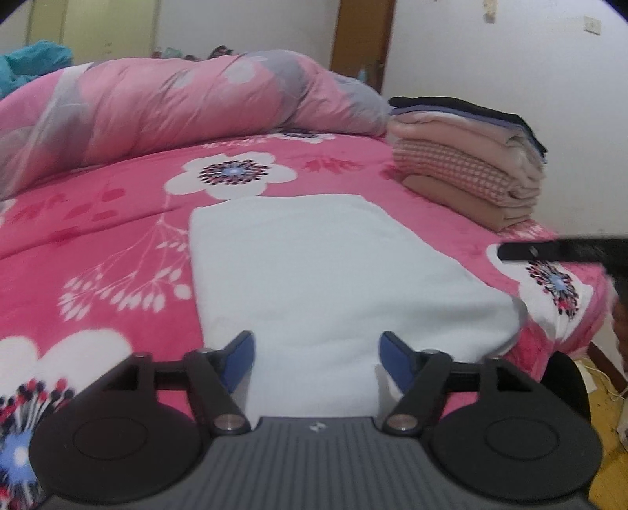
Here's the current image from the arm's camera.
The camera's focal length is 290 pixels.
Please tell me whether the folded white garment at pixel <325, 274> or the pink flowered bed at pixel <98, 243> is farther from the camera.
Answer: pink flowered bed
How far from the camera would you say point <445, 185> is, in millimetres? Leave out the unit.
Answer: 511
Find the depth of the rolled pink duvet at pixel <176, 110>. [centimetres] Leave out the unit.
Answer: 55.6
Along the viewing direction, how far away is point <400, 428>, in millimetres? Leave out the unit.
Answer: 58
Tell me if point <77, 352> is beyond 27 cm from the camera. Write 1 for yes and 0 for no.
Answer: 0
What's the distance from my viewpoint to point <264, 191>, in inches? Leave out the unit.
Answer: 18.3
